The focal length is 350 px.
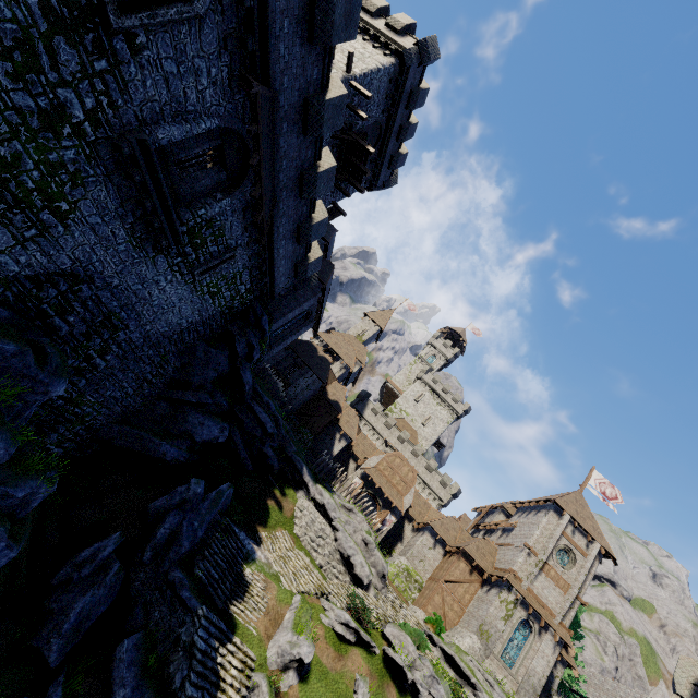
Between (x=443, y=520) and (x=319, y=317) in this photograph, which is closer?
(x=319, y=317)

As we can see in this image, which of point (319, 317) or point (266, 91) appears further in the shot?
point (319, 317)

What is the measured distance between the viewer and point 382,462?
38.8 m

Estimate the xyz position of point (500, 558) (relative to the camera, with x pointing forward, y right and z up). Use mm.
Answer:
(33719, 14594, -20284)

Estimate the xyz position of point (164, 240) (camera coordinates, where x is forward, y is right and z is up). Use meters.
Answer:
(12.91, -6.84, 4.01)

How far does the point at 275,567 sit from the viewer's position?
21359 millimetres

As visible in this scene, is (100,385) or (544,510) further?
(544,510)

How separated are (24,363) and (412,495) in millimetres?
35595

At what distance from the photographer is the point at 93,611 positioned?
13.4 meters

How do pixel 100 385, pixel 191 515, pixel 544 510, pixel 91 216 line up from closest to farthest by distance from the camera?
pixel 91 216, pixel 100 385, pixel 191 515, pixel 544 510

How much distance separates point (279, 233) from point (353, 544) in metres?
23.2

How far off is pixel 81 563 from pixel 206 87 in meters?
18.5

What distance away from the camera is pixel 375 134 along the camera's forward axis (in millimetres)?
27531

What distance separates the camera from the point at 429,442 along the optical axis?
6178 cm

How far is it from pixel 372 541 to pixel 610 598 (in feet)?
289

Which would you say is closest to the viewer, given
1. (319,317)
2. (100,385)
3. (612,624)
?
(100,385)

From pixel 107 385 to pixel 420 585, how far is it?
32847 mm

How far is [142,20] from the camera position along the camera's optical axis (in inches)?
327

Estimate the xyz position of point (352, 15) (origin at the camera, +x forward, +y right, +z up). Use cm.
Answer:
(1121, 12, 1070)

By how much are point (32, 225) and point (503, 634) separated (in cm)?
3876

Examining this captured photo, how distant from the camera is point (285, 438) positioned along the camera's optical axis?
28.3 meters

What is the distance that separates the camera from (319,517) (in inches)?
1084

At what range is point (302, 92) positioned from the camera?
12.6 meters
